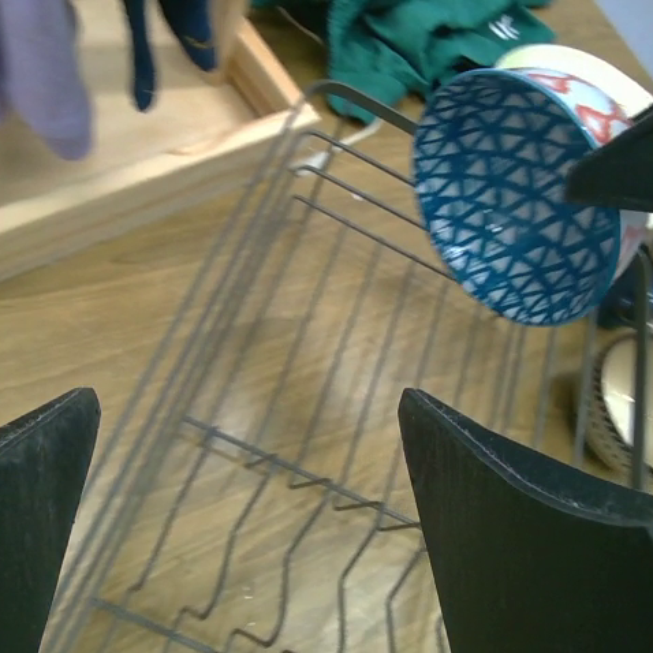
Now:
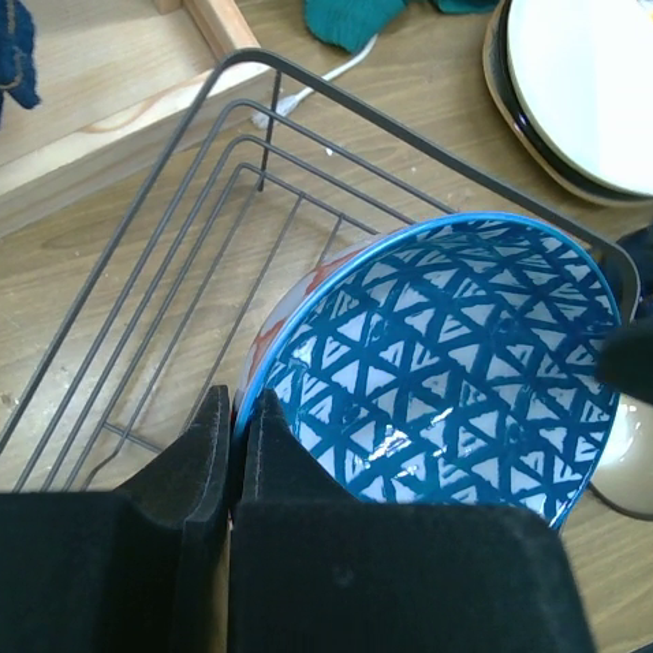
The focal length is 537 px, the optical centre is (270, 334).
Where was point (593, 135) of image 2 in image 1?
hidden
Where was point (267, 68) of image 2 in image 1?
[315, 119]
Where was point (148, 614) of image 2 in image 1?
on the gripper
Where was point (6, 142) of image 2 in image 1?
[78, 172]
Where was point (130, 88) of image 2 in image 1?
[188, 137]
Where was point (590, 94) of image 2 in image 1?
hidden
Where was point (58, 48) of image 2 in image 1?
[124, 103]
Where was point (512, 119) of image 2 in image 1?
hidden
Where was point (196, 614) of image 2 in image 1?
on the gripper
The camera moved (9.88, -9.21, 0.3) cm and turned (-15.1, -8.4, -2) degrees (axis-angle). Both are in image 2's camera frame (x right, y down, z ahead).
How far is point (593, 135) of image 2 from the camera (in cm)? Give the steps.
In image 1: hidden, so can't triangulate
Estimated depth ≈ 36.0 cm
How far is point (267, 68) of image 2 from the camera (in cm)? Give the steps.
In image 1: (315, 119)
Lens distortion: small
With the camera's turn undone = (315, 119) rotated by (15.1, 8.4, 2) degrees = (422, -75)
Shift in x = 422 - 267 = 155 px
Pixels from centre = 422 - 270 = 152 px
Depth = (focal length × move right - pixels from centre × move ahead) / shift = (537 × 9.88 - 152 × 0.3) / 155 = (5305.56 - 45.6) / 155 = 5259.96 / 155 = 33.9 cm
